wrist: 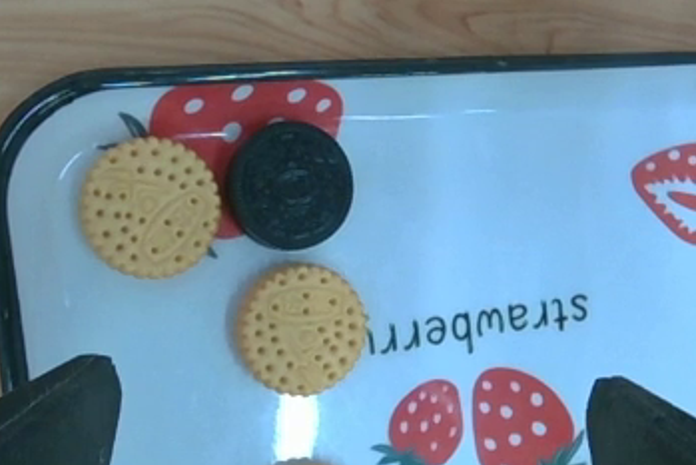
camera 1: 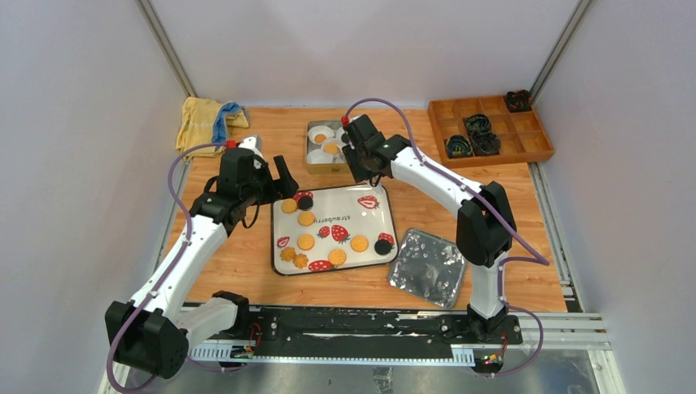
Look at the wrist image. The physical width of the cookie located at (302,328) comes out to 0.049 m.
